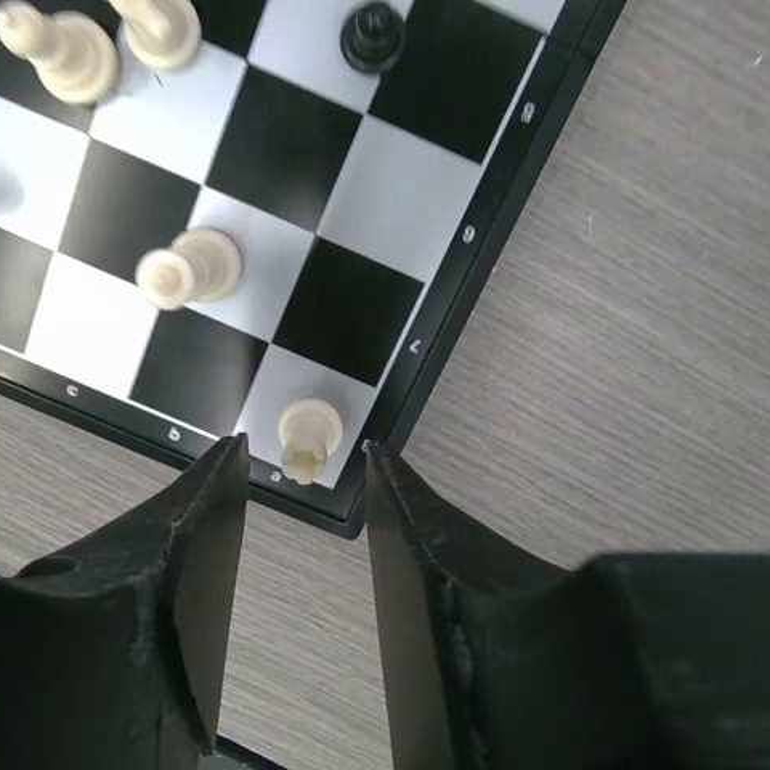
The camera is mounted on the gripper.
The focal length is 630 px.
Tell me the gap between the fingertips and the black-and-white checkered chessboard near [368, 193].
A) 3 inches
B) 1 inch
A) 3 inches
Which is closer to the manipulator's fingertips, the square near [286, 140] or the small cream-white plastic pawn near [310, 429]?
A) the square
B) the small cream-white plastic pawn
B) the small cream-white plastic pawn
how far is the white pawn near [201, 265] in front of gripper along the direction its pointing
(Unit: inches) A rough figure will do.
1 inch.
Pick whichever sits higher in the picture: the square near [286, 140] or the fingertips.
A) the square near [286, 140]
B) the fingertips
A) the square near [286, 140]
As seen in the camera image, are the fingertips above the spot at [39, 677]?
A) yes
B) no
A) yes
